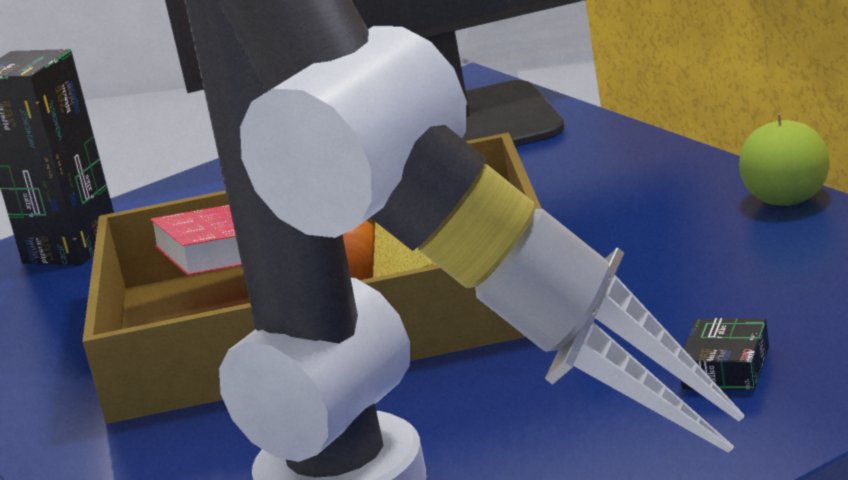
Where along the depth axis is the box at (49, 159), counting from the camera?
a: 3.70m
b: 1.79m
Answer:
b
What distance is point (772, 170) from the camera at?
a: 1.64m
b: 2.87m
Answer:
a
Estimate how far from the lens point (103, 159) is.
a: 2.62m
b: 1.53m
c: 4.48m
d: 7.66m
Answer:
c
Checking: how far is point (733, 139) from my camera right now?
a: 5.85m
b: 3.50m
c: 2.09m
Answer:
c
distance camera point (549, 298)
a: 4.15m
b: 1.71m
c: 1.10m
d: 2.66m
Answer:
c
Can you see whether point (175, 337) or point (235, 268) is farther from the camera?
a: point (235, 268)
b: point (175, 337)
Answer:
a
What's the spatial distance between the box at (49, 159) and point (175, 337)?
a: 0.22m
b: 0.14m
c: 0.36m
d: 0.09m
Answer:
c
